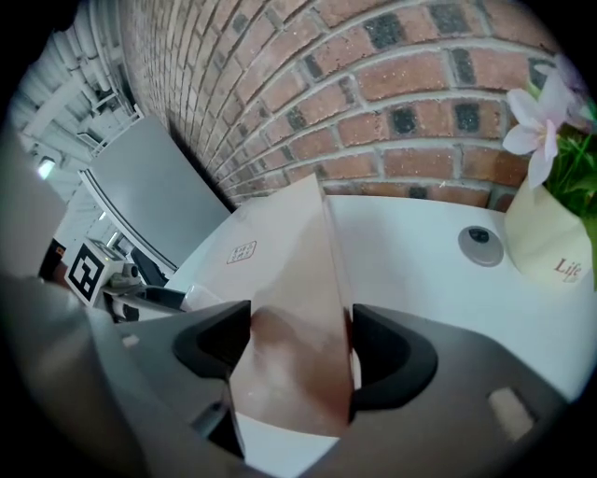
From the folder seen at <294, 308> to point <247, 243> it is 8.9 cm.
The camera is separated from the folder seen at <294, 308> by 8.5 cm.
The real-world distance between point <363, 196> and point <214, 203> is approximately 86.2 cm.
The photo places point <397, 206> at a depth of 18.6 cm.
